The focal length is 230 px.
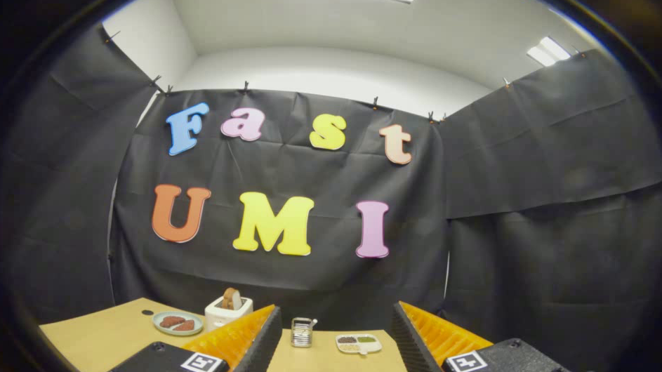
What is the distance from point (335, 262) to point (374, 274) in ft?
0.643

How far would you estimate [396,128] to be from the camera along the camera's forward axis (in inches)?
53.00

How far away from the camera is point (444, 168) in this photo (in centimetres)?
125.0

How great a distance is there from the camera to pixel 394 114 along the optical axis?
140.7 centimetres

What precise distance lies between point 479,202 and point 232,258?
3.866 ft

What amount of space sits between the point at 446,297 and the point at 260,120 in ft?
4.902

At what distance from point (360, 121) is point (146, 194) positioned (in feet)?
4.312

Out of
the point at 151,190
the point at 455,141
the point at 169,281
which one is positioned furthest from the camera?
the point at 455,141

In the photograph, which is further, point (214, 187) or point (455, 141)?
point (455, 141)

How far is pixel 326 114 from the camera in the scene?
1.338 m

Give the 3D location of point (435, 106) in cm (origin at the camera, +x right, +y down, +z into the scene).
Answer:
(81.8, -76.5, 162.0)

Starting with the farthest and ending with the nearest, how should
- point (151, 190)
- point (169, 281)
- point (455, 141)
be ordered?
1. point (455, 141)
2. point (151, 190)
3. point (169, 281)

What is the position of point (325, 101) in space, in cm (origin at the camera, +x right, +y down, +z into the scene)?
(-3.7, -62.6, 138.9)

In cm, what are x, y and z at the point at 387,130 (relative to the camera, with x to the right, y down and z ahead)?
(33.1, -38.8, 132.5)

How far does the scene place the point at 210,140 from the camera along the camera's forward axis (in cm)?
114.9

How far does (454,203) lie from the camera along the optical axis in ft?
3.607

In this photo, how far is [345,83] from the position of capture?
1.603 meters

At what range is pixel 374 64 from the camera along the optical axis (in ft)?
5.981

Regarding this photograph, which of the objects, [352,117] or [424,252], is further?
[352,117]

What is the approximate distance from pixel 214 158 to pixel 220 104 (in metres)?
0.484

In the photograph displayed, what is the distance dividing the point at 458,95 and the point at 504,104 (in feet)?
3.624

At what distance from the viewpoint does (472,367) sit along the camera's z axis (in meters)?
0.049

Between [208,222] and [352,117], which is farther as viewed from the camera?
[352,117]
